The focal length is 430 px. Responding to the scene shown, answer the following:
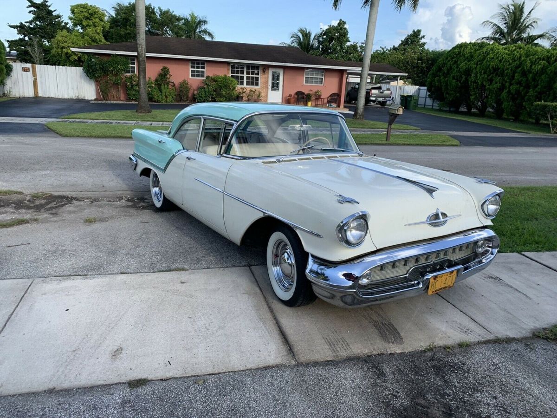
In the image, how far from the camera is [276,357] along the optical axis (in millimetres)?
2836

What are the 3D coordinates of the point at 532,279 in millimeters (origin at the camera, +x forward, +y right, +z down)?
(4164, 2488, 693)

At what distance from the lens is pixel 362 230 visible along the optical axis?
2.83 m

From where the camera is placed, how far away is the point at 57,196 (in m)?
6.30

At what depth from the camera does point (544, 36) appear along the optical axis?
3472 cm

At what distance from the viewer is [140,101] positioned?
59.1 ft

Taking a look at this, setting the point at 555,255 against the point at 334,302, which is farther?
the point at 555,255

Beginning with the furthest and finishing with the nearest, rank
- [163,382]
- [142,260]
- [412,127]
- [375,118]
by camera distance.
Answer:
[375,118]
[412,127]
[142,260]
[163,382]

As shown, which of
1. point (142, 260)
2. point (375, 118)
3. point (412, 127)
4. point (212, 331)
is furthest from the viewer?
point (375, 118)

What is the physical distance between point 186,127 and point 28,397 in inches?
134

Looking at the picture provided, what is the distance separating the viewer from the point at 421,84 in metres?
43.4

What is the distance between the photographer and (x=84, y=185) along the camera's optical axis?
6988 millimetres

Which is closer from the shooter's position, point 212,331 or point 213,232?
point 212,331

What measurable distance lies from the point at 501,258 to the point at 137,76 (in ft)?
78.4

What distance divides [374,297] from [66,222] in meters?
4.07

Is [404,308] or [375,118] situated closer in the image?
[404,308]

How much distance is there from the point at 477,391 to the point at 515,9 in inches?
1629

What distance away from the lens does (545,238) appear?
523 cm

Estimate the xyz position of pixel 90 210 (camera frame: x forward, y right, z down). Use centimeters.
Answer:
(579, -256, 2)

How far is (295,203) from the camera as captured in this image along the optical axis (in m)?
3.09

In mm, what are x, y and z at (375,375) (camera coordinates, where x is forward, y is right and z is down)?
(2717, 618, 1063)

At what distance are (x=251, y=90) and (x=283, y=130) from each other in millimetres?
23321

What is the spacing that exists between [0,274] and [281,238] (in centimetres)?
254
